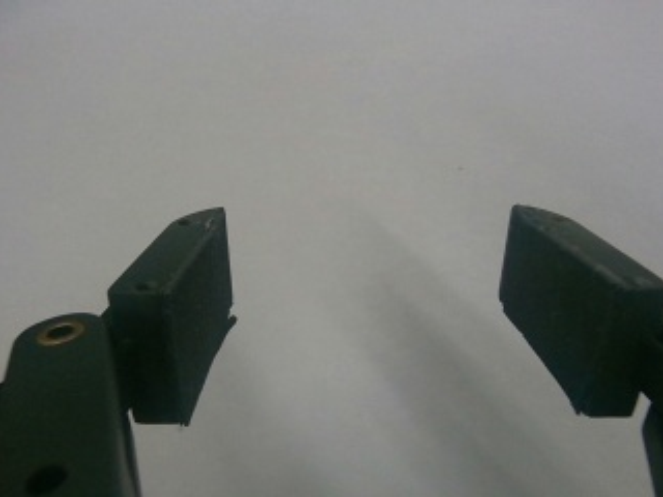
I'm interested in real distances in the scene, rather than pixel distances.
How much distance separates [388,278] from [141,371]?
104mm

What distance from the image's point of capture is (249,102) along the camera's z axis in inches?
8.62

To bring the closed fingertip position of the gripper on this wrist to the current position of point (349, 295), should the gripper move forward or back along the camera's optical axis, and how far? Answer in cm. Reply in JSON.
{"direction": "forward", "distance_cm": 5.2}

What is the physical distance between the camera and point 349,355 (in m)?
0.15

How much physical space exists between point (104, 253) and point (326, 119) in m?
0.12

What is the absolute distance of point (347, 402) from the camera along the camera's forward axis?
147mm

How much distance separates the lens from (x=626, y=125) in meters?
0.17

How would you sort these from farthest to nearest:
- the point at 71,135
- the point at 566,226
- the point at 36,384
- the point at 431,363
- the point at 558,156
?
1. the point at 71,135
2. the point at 558,156
3. the point at 431,363
4. the point at 566,226
5. the point at 36,384

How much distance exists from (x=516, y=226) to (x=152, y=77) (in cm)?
21.3

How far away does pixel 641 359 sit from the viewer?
0.08 meters

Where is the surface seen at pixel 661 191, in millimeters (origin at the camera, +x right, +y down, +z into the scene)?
(118, -20, 159)

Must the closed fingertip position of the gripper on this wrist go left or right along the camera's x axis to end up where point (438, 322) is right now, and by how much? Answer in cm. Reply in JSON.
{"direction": "right", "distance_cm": 2.7}

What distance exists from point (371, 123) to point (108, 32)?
183 millimetres

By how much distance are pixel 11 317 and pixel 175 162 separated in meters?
0.10

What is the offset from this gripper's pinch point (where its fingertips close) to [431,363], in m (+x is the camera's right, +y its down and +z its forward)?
(0.023, 0.029, 0.034)

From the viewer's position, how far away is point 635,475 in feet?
0.40

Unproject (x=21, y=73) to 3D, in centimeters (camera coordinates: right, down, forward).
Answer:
(-18.5, -10.5, 26.8)

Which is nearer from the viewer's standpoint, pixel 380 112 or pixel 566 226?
pixel 566 226

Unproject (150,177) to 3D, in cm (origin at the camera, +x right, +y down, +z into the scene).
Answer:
(-8.4, -3.3, 21.0)

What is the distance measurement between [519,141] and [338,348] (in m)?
0.11

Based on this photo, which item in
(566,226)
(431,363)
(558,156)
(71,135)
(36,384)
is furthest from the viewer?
(71,135)

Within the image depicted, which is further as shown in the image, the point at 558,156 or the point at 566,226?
the point at 558,156

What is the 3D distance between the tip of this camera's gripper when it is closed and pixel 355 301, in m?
0.05

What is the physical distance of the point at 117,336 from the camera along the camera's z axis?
7.3cm

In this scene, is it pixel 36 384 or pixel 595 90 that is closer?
pixel 36 384

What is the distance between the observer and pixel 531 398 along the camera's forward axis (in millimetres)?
136

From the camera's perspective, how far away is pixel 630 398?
8.0 centimetres
